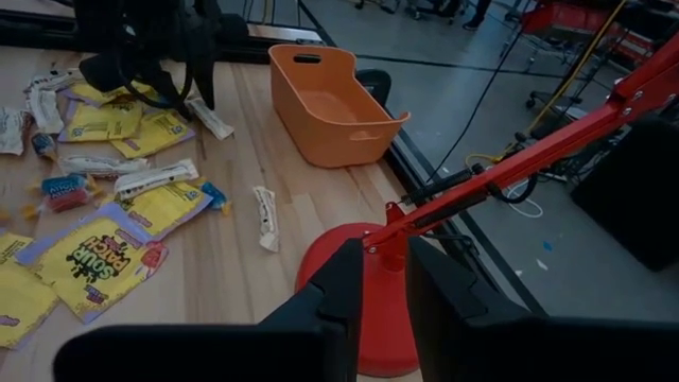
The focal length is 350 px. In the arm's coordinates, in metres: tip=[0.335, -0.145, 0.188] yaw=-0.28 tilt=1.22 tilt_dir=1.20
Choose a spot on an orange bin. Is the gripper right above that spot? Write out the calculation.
Orange bin: at (343, 128)
Going straight down, the gripper lands: below the picture
Error right in the picture ≈ 0.017 m
Error up in the picture ≈ 0.273 m
Picture right, in the arm's axes = (cos(yaw), sin(yaw)) = (cos(-0.28), sin(-0.28)) = (0.961, -0.276)
Picture up, in the arm's axes = (-sin(yaw), cos(yaw)) = (0.276, 0.961)
Move = error right · picture right + error up · picture up = 0.017 · (0.961, -0.276) + 0.273 · (0.276, 0.961) = (0.092, 0.258) m
New position = tip + move = (0.335, -0.145) + (0.092, 0.258) = (0.427, 0.113) m
Distance to move = √(0.092² + 0.258²) = 0.274 m
Lined up (within 0.02 m)? 0.274 ≥ 0.02, so no
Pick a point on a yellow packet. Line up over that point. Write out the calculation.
Yellow packet: at (163, 131)
Going straight down, the gripper lands: below the picture
Error right in the picture ≈ -0.189 m
Error up in the picture ≈ 0.285 m
Picture right, in the arm's axes = (cos(yaw), sin(yaw)) = (cos(-0.28), sin(-0.28)) = (0.961, -0.276)
Picture up, in the arm's axes = (-sin(yaw), cos(yaw)) = (0.276, 0.961)
Move = error right · picture right + error up · picture up = -0.189 · (0.961, -0.276) + 0.285 · (0.276, 0.961) = (-0.103, 0.326) m
New position = tip + move = (0.335, -0.145) + (-0.103, 0.326) = (0.232, 0.181) m
Distance to move = √((-0.103)² + 0.326²) = 0.342 m
Already lined up (within 0.02 m)? 0.342 ≥ 0.02, so no
